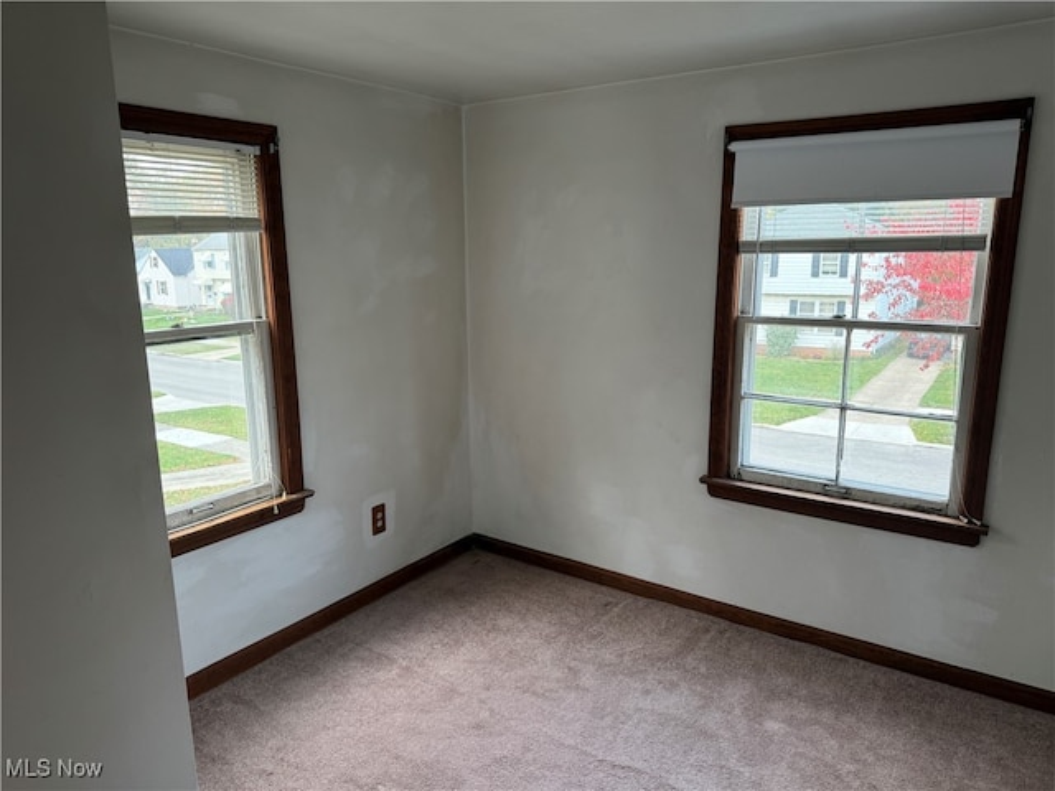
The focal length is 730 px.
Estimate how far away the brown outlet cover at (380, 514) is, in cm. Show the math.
Endpoints: (378, 493), (378, 541)
True size ≈ 21.6 cm
Size in the image = 541 − 493 = 48 px
Distance from the camera = focal length × true size / size in the image = 730 × 21.6 / 48 = 328.5 cm
